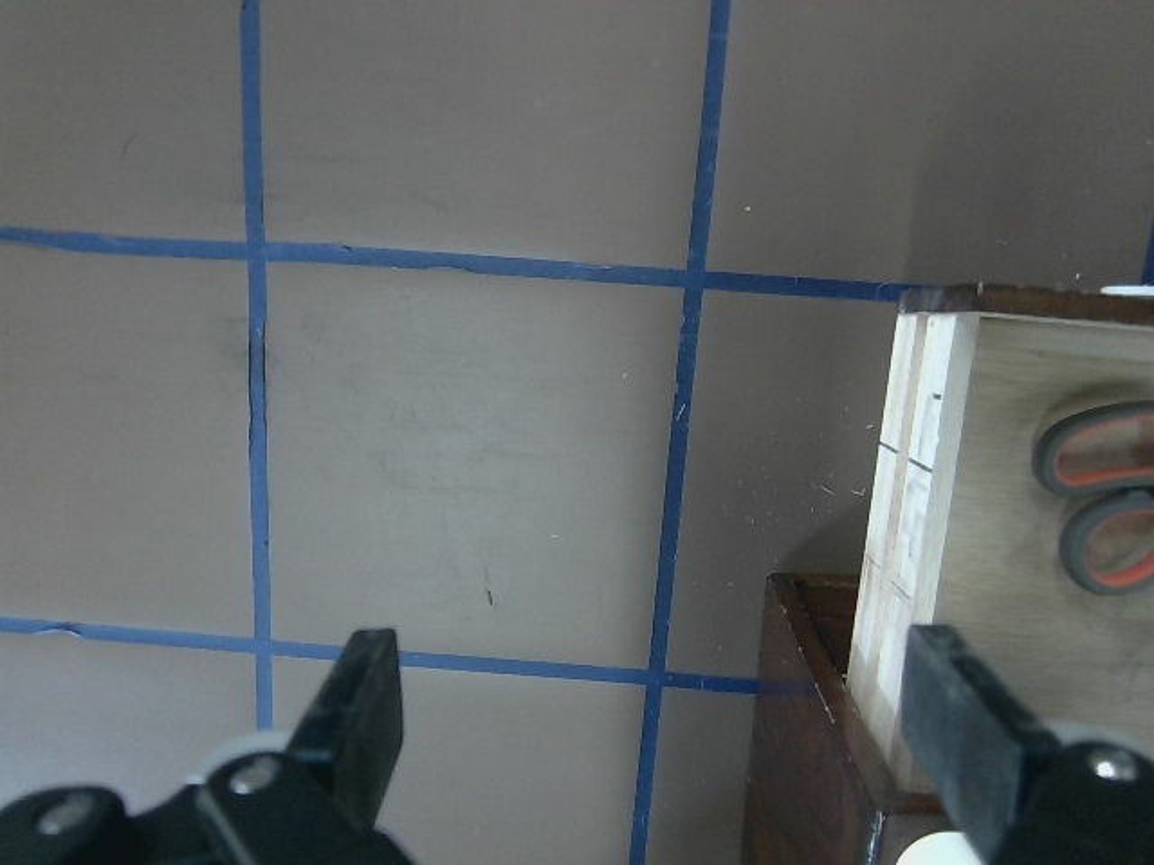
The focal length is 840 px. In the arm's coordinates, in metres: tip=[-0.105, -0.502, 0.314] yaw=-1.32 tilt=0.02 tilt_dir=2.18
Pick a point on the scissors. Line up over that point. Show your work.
Scissors: at (1095, 455)
Spot straight below the gripper: (636, 379)
Gap right in the picture ≈ 0.186 m
Gap up in the picture ≈ -0.015 m
Picture right, in the arm's axes = (cos(yaw), sin(yaw)) = (cos(-1.32), sin(-1.32)) = (0.248, -0.969)
Picture up, in the arm's axes = (-sin(yaw), cos(yaw)) = (0.969, 0.248)
Move = gap right × picture right + gap up × picture up = 0.186 × (0.248, -0.969) + (-0.015) × (0.969, 0.248) = (0.032, -0.184) m
Goal = tip + move = (-0.105, -0.502) + (0.032, -0.184) = (-0.073, -0.686) m
Distance to move = √(0.032² + (-0.184)²) = 0.187 m
Lined up to begin with (within 0.02 m)? 0.187 ≥ 0.02, so no
